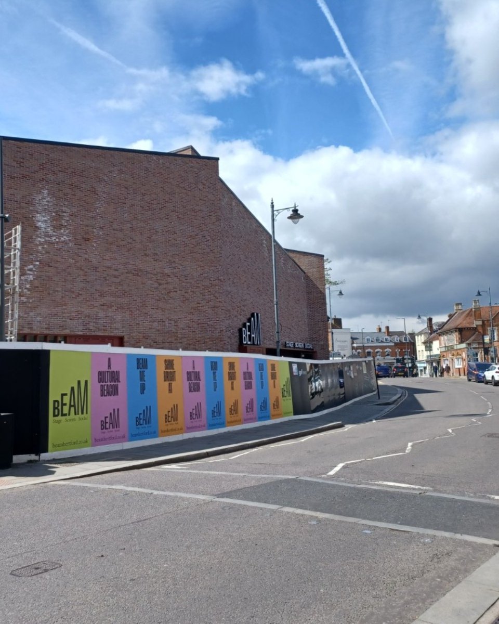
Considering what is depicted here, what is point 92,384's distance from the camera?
1335 centimetres

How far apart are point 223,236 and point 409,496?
20.7m

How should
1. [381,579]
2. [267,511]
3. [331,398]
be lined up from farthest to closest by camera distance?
[331,398]
[267,511]
[381,579]

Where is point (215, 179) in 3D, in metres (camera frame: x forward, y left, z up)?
(26.19, 1.60, 6.22)

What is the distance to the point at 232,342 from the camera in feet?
89.0

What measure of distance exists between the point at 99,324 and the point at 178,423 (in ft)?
24.2

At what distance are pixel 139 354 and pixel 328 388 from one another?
44.8 feet

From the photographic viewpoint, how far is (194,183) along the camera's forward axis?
2553 centimetres

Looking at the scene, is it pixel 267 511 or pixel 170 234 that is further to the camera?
pixel 170 234

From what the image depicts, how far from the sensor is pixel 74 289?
69.5ft

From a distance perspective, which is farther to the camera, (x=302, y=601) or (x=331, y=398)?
(x=331, y=398)

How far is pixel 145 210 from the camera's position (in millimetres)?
23766

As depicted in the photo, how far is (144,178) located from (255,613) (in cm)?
2190

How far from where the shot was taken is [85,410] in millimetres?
13062

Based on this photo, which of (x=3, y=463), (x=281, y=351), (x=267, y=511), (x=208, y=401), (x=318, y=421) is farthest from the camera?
(x=281, y=351)

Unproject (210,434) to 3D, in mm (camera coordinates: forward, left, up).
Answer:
(16969, 1196, -3747)

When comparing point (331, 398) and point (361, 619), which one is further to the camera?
point (331, 398)

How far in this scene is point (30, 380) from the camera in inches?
470

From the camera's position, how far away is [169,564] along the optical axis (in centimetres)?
508

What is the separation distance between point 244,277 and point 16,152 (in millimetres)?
13004

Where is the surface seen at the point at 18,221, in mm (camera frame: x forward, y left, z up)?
(20281, 8399, 3305)

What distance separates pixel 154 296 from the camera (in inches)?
922

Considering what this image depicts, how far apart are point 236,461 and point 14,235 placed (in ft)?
37.8
